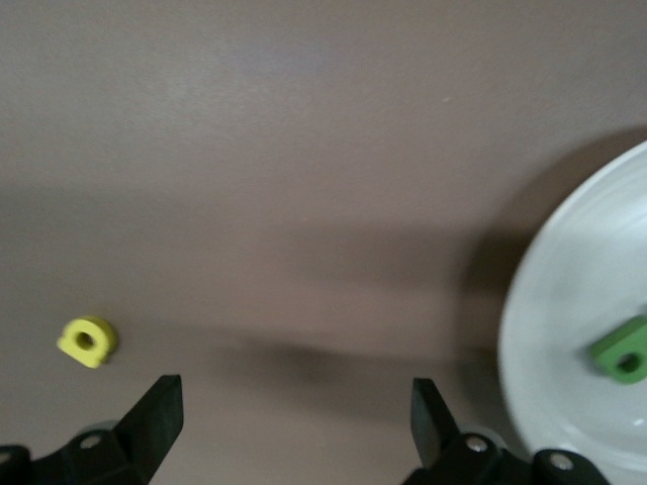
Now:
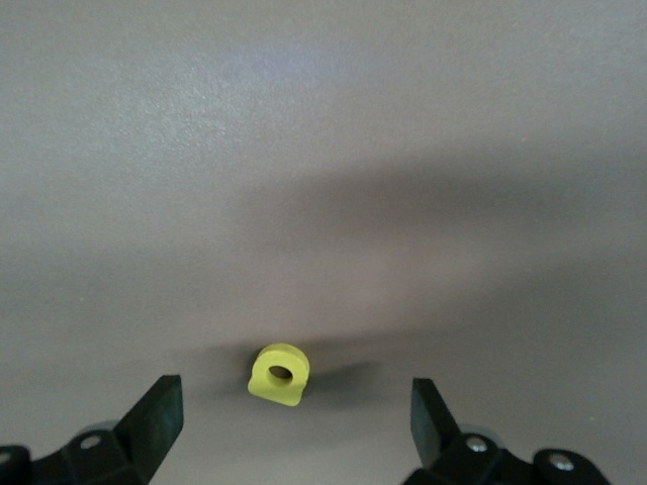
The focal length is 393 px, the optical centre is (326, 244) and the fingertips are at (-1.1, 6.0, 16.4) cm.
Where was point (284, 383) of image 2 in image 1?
[88, 348]
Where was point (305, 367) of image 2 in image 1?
[107, 338]
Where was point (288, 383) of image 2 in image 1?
[91, 348]
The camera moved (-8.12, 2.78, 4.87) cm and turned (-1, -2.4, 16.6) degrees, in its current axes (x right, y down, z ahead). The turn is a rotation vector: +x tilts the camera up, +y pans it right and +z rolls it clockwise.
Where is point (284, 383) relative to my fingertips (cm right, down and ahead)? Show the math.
In image 1: (88, 348)
Lens distortion: small
Without the rotation = (88, 348) rotated by (1, 2.4, -16.6) degrees = (148, 398)
Parallax in x = 148 - 284 = -136 px
Pixels from centre = 148 - 326 = -178 px
Depth = (focal length × move right - pixels from centre × move ahead) / parallax = (393 × (-8.12) - (-178) × 4.87) / (-136) = (-3191.16 - (-866.86)) / (-136) = -2324.3 / (-136) = 17.1 cm
Right of the camera = (x - centre x) × depth / focal length = (284 - 326) × 17.1 / 393 = -1.8 cm
Down from the camera = (y - centre y) × depth / focal length = (383 - 244) × 17.1 / 393 = 6.0 cm
Offset = (right, down, depth) - fingertips = (-1.8, 6.0, 17.1) - (-1.1, 6.0, 16.4) = (-0.7, 0.0, 0.7) cm
If I closed now, would that point be between the fingertips? maybe
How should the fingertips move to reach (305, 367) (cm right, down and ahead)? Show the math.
In image 1: (107, 338)
Lens distortion: small
Without the rotation = (107, 338) rotated by (1, 2.4, -16.6) degrees = (163, 384)
Parallax in x = 163 - 305 = -142 px
Pixels from centre = 163 - 326 = -163 px
Depth = (focal length × move right - pixels from centre × move ahead) / parallax = (393 × (-8.12) - (-163) × 4.87) / (-142) = (-3191.16 - (-793.81)) / (-142) = -2397.35 / (-142) = 16.9 cm
Right of the camera = (x - centre x) × depth / focal length = (305 - 326) × 16.9 / 393 = -0.9 cm
Down from the camera = (y - centre y) × depth / focal length = (367 - 244) × 16.9 / 393 = 5.3 cm
Offset = (right, down, depth) - fingertips = (-0.9, 5.3, 16.9) - (-1.1, 6.0, 16.4) = (0.2, -0.7, 0.5) cm
If I closed now, would that point be between the fingertips? maybe
